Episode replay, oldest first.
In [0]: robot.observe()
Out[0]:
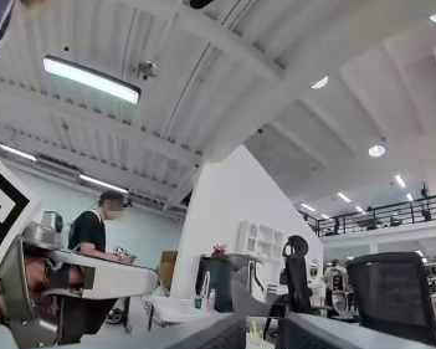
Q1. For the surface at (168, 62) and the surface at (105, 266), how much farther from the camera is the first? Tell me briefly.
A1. 1.74 meters more distance.

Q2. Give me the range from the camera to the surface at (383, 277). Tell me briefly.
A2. Estimated at 0.52 meters.

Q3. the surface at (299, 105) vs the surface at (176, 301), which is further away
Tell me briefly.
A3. The surface at (299, 105) is the farther one.

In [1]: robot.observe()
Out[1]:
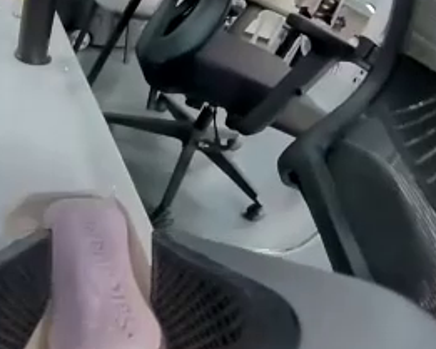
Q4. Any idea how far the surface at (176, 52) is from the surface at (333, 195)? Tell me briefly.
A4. I get 0.38 meters.

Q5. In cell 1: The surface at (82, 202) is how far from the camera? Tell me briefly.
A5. Roughly 0.14 meters.

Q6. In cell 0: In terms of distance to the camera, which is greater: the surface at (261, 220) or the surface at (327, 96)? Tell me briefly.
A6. The surface at (327, 96), I'd say.

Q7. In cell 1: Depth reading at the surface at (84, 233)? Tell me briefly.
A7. I'd estimate 0.12 meters.

